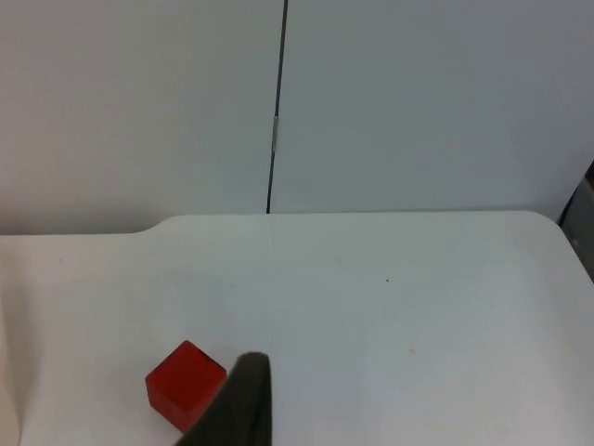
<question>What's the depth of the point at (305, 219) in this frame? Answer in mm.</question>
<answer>704 mm</answer>
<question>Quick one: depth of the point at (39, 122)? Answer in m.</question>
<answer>0.560 m</answer>
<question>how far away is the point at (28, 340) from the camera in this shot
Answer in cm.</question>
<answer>54.6 cm</answer>
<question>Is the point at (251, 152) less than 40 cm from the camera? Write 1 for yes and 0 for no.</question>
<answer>0</answer>
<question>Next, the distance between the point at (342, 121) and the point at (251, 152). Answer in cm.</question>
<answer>10.4 cm</answer>
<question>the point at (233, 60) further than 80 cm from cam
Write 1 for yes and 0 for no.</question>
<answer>0</answer>
